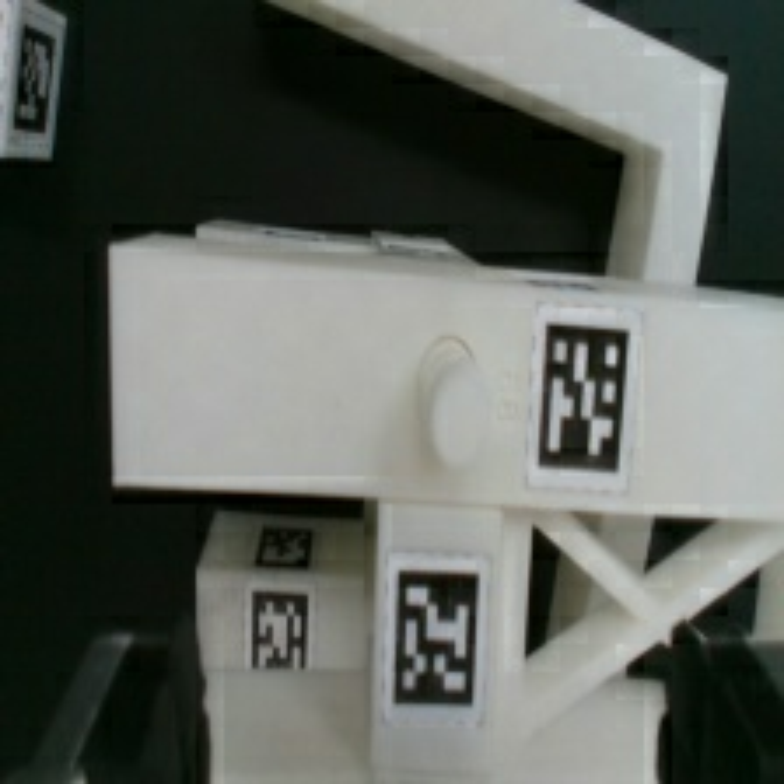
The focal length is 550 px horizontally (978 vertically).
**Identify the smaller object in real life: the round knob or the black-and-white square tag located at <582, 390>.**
The round knob

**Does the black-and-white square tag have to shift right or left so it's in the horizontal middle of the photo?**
Left

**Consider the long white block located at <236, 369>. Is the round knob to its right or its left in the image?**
Right

